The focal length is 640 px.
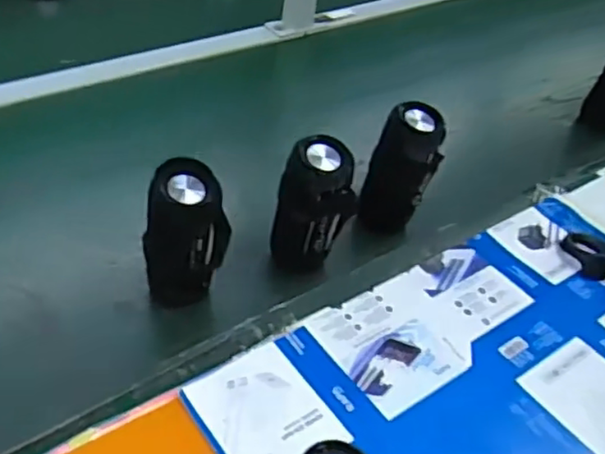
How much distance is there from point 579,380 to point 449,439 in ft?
0.555

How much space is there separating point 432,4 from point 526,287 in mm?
718

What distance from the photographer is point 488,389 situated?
2.006ft

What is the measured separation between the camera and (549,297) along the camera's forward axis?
0.712 m

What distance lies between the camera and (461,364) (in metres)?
0.622

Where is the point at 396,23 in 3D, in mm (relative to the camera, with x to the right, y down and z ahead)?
(174, -378, 1218)

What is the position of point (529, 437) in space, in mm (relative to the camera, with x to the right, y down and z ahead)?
(203, 188, 581)

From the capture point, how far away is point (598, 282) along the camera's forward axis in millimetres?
743

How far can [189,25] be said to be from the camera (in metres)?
1.673

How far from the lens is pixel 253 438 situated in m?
0.530

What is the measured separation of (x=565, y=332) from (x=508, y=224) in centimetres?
15.9

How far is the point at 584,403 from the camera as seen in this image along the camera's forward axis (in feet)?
2.073

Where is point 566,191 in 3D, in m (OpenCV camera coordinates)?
(0.351, -0.046, 0.883)

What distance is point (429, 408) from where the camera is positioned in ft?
1.897

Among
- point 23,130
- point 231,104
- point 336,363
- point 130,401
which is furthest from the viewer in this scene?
point 231,104

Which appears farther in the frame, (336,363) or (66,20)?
(66,20)

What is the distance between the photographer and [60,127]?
0.961 meters

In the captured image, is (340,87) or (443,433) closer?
(443,433)

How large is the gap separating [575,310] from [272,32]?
692mm

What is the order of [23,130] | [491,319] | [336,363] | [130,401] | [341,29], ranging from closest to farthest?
[130,401] < [336,363] < [491,319] < [23,130] < [341,29]

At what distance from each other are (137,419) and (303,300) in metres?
0.206

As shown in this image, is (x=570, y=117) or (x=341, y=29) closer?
(x=570, y=117)

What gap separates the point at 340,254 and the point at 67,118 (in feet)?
1.657
